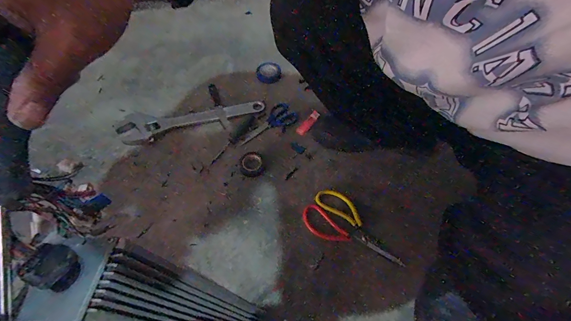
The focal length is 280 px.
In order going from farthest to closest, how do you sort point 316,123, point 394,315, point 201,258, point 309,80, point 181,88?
point 181,88, point 316,123, point 201,258, point 394,315, point 309,80

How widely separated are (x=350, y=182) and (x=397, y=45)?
40.0 cm

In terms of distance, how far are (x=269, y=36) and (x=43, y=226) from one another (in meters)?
0.727

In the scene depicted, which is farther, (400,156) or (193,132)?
(193,132)

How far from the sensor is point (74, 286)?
221mm

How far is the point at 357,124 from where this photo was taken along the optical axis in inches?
25.87

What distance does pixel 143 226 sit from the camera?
57.1 centimetres

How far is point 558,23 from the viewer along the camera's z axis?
14.6 centimetres

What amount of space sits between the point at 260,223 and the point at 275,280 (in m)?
0.115

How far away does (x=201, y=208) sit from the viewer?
0.603m

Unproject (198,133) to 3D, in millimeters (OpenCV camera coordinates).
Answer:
(-212, -67, 695)

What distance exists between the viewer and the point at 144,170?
631 mm

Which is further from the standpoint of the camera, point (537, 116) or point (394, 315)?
point (394, 315)

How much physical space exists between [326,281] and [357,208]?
0.509ft

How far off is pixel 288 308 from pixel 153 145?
1.503 ft

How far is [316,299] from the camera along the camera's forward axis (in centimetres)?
50.9

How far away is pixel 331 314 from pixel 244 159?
36.2 centimetres

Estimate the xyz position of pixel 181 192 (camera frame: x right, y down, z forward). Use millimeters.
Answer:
(-227, 70, 621)

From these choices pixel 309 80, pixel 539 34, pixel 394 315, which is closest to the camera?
pixel 539 34

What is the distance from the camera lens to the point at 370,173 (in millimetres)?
601

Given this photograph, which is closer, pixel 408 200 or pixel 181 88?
pixel 408 200

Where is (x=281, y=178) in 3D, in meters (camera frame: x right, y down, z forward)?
(-0.009, 0.040, 0.633)

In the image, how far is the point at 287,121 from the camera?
71.0cm
